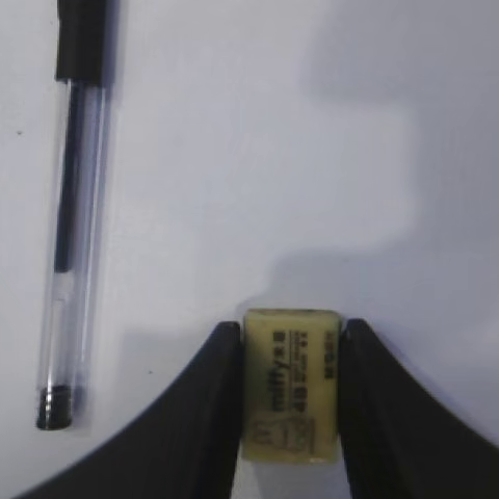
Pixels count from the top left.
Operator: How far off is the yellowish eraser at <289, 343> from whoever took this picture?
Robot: That's 10.7cm.
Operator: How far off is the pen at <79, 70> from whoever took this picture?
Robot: That's 12.5cm.
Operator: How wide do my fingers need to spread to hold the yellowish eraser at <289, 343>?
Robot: About 1.9cm.
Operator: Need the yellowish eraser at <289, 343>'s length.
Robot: Around 3.2cm long.
